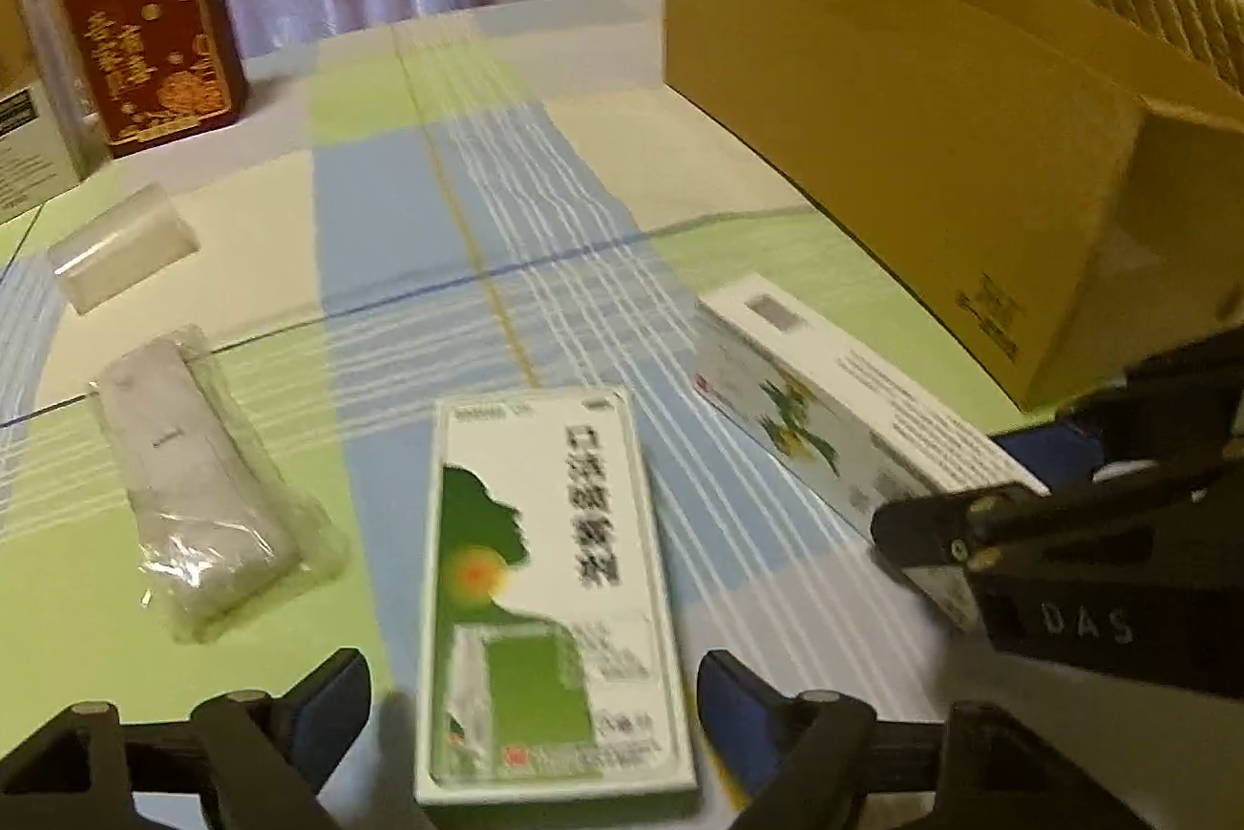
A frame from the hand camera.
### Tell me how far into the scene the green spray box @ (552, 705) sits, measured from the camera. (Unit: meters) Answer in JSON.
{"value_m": 0.135}

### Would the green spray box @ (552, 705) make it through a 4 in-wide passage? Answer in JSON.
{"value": true}

